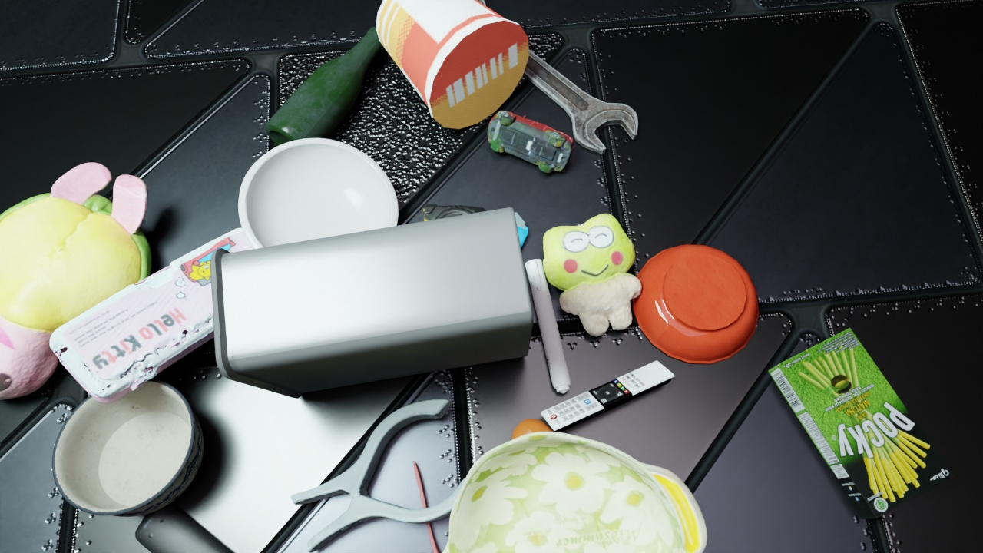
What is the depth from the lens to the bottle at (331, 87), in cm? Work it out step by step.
Opposite edges: (376, 32), (274, 145)
True size parallel to the image plane: about 16.2 cm
Size in pixels = sqrt((376 - 274)^2 + (145 - 32)^2) = 152 px
Focal length: about 700 px
Depth = focal length * true size / size in pixels = 700 * 16.2 / 152 = 74.6 cm
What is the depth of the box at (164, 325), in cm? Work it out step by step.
Opposite edges: (63, 366), (255, 246)
True size parallel to the image plane: about 20.3 cm
Size in pixels = sqrt((255 - 63)^2 + (366 - 246)^2) = 226 px
Depth = focal length * true size / size in pixels = 700 * 20.3 / 226 = 62.9 cm
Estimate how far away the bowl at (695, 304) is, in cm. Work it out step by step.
Opposite edges: (632, 304), (758, 304)
True size parallel to the image plane: about 12.0 cm
Size in pixels = 758 - 632 = 126 px
Depth = focal length * true size / size in pixels = 700 * 12.0 / 126 = 66.7 cm
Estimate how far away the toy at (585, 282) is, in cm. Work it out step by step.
Opposite edges: (593, 216), (625, 330)
True size parallel to the image plane: about 11.3 cm
Size in pixels = sqrt((625 - 593)^2 + (330 - 216)^2) = 118 px
Depth = focal length * true size / size in pixels = 700 * 11.3 / 118 = 67.0 cm
